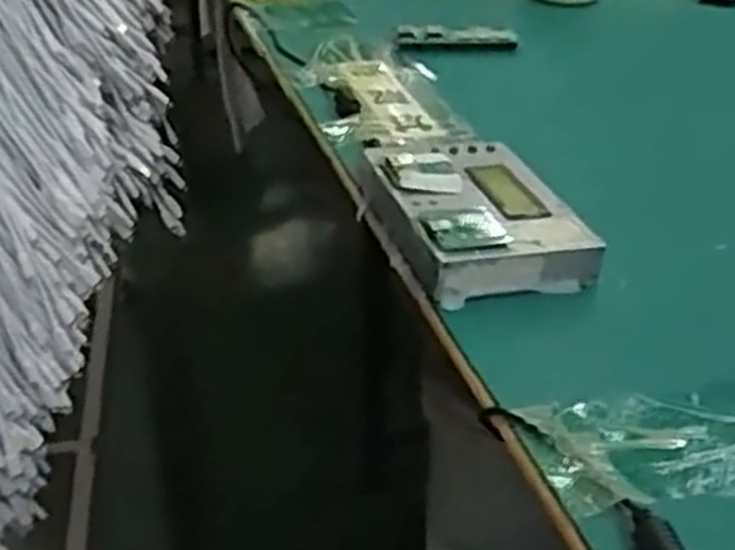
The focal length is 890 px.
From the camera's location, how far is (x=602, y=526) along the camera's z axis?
339 millimetres

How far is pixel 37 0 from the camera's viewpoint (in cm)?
70.3

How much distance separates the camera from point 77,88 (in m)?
0.721

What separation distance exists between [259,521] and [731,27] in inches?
36.86

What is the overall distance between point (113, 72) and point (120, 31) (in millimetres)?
34

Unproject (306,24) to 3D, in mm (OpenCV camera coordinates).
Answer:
(-58, -238, 857)

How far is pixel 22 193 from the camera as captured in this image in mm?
619

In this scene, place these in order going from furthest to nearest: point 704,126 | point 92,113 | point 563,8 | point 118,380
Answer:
point 118,380 → point 704,126 → point 563,8 → point 92,113

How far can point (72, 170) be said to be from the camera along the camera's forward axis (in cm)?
66.7

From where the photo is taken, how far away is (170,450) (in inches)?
58.52

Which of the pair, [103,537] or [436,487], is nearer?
[436,487]

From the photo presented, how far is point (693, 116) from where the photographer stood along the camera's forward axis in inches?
38.14

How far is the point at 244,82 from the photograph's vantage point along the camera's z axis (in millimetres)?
2144

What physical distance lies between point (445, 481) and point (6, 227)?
63.3 cm

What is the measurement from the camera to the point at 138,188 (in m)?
0.824

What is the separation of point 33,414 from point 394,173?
31.6 cm

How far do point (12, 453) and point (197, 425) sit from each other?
3.110 feet

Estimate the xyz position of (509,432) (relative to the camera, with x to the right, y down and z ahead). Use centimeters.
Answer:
(6.0, 6.7, 37.7)

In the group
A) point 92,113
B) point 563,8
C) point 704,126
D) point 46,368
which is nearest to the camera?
point 46,368

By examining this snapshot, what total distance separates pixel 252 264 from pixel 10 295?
4.837 feet

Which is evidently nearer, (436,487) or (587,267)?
(587,267)

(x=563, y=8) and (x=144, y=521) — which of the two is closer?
(x=563, y=8)

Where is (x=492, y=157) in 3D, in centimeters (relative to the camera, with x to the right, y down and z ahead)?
(7.7, -7.3, 55.1)
